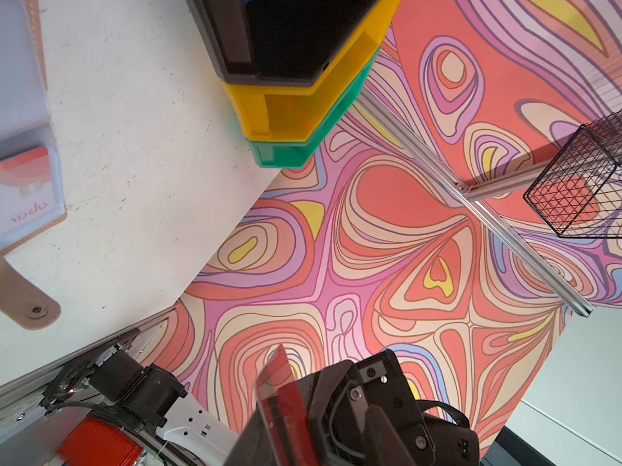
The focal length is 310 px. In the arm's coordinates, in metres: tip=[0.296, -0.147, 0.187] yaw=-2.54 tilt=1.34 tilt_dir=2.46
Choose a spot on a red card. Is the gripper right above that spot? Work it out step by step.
Red card: at (283, 399)
Spot straight below the gripper: (265, 387)
Gap right in the image ≈ 0.003 m
Gap up in the image ≈ 0.005 m, ignoring height (the point only appears below the landing spot because of the viewpoint)
Image right, in the arm's axes = (cos(yaw), sin(yaw)) = (cos(-2.54), sin(-2.54)) = (-0.824, -0.566)
Image up, in the arm's axes = (-sin(yaw), cos(yaw)) = (0.566, -0.824)
Move = gap right * image right + gap up * image up = 0.003 * (-0.824, -0.566) + 0.005 * (0.566, -0.824) = (0.000, -0.006) m
Goal = tip + move = (0.296, -0.147) + (0.000, -0.006) = (0.296, -0.153) m
Distance to move = sqrt(0.000^2 + (-0.006)^2) = 0.006 m
Lined up (within 0.02 m)? 0.006 < 0.02, so yes
